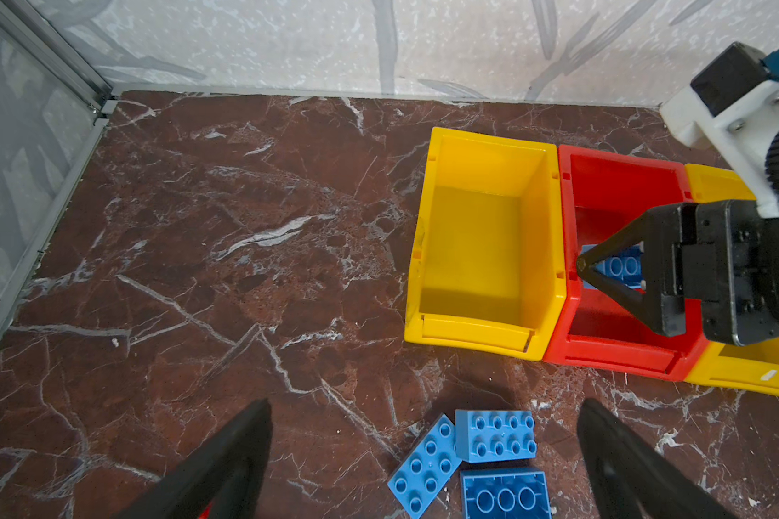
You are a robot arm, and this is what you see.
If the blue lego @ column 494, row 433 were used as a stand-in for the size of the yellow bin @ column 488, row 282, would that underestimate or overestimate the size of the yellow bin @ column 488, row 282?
Underestimate.
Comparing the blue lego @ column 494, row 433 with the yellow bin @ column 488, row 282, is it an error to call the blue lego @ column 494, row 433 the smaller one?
No.
